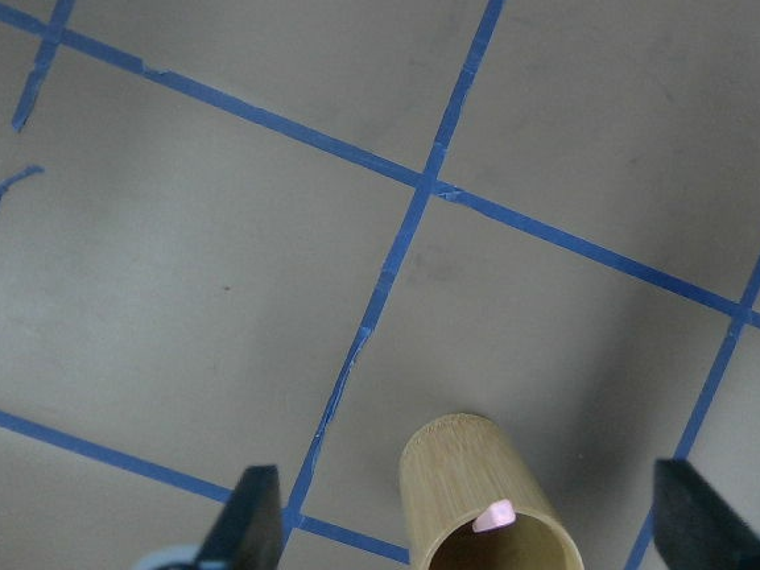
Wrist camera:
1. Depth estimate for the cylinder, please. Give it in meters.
0.335
